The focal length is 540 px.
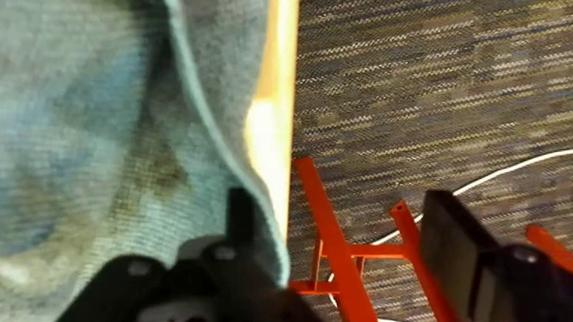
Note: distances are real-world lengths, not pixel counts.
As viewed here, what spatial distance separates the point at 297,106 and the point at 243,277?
1.170 meters

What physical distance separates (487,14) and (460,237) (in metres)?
1.218

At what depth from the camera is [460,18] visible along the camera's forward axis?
1.237 meters

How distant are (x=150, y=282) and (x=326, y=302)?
1453 mm

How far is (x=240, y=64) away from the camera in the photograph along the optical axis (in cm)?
14.5

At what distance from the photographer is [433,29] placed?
4.059 feet

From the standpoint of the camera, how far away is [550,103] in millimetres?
1364

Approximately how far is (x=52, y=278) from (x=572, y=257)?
58.93 inches

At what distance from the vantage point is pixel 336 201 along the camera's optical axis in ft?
4.593

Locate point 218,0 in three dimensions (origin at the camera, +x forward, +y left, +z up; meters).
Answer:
(0.131, 0.016, 0.039)

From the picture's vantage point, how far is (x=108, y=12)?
104mm

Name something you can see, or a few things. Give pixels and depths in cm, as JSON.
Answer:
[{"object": "red stool", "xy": [339, 259], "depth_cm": 97.4}]

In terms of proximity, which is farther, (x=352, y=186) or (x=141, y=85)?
(x=352, y=186)

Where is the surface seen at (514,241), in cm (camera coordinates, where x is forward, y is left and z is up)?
(153.5, -61.7, -22.1)

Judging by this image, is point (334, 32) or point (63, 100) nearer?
point (63, 100)

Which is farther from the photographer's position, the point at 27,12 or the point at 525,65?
the point at 525,65

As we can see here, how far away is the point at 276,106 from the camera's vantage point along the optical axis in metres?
0.165

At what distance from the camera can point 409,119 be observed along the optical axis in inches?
52.26
